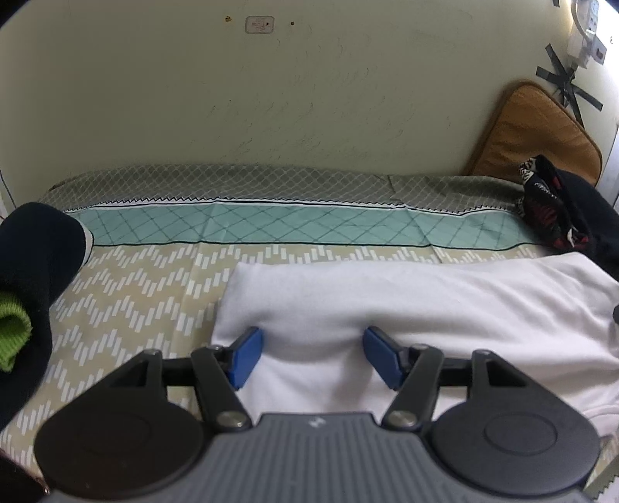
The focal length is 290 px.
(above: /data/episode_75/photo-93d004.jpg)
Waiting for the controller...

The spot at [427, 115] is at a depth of 0.356m.
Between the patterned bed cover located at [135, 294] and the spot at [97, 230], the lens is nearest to the patterned bed cover located at [135, 294].
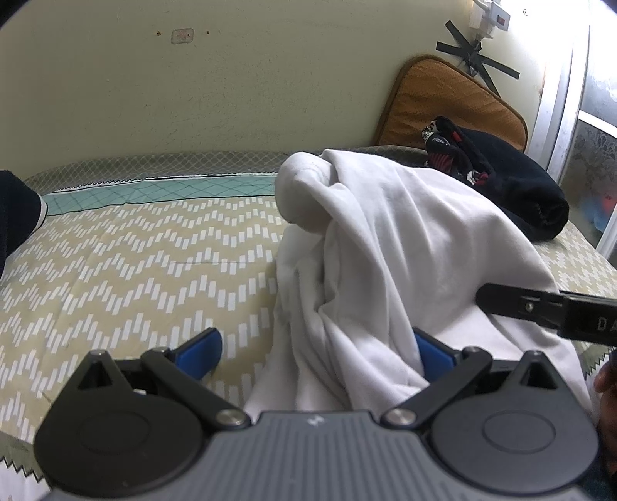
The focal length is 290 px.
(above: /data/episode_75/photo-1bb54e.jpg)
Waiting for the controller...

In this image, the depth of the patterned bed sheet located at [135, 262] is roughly 0.208m.
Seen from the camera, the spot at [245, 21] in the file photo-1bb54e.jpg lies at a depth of 0.307m.
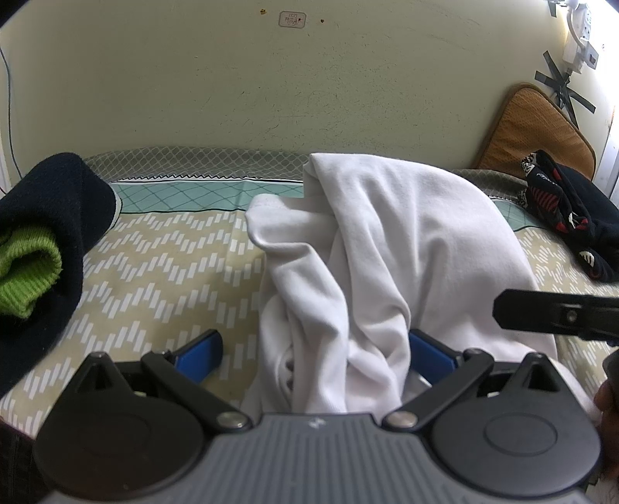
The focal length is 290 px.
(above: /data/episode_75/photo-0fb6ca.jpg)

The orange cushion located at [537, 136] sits 0.363m from the camera.
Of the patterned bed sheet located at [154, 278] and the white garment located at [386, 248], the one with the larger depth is the patterned bed sheet.
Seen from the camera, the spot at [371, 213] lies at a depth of 0.134m.
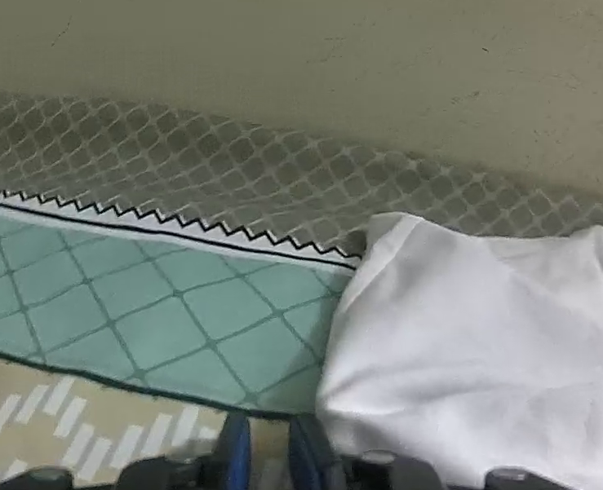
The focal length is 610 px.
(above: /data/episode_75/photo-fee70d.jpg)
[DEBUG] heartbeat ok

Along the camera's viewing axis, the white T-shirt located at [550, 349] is 0.182m out.
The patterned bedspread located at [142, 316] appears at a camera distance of 0.194m.
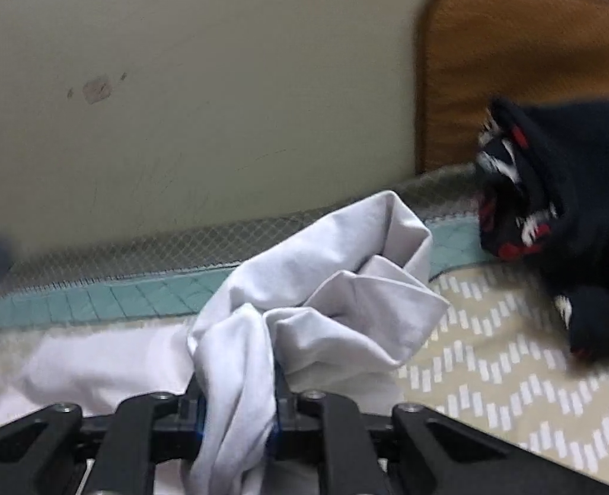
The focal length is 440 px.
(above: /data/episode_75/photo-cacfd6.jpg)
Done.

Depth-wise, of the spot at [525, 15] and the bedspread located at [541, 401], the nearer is the bedspread located at [541, 401].
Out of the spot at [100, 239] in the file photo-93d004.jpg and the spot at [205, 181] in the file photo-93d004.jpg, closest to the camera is the spot at [100, 239] in the file photo-93d004.jpg.
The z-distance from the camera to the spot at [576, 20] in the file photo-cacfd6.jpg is 0.322m.
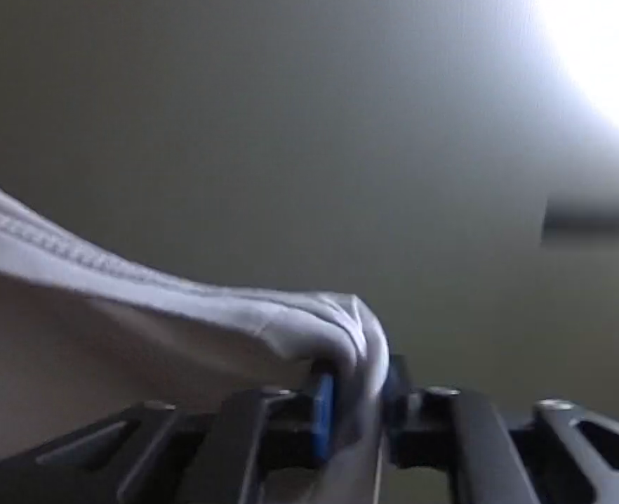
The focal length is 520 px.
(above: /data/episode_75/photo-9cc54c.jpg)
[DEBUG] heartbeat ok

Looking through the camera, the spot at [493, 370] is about 0.447m away.
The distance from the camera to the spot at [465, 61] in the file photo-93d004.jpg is 0.295m.
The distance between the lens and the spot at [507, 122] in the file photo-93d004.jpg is 0.344m.
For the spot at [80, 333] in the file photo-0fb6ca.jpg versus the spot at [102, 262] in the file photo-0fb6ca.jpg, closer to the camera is the spot at [80, 333] in the file photo-0fb6ca.jpg.
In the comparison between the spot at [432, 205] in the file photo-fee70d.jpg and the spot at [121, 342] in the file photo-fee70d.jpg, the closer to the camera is the spot at [121, 342] in the file photo-fee70d.jpg.
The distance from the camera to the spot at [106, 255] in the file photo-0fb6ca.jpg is 0.196m.
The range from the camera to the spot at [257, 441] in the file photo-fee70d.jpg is 0.158m.
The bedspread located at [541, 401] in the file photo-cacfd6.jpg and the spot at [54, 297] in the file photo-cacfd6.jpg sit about 0.481m from each other.
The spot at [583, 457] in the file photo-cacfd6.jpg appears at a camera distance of 0.175m.
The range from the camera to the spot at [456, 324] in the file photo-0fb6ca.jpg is 0.143m.
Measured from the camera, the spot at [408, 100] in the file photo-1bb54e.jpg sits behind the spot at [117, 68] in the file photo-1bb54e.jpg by 0.145m.
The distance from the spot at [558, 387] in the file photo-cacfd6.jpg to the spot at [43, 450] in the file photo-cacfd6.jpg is 0.254m.
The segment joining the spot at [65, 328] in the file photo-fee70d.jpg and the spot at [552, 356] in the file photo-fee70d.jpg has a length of 0.154m.
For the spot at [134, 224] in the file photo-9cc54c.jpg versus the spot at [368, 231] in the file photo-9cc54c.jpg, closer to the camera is the spot at [368, 231] in the file photo-9cc54c.jpg.
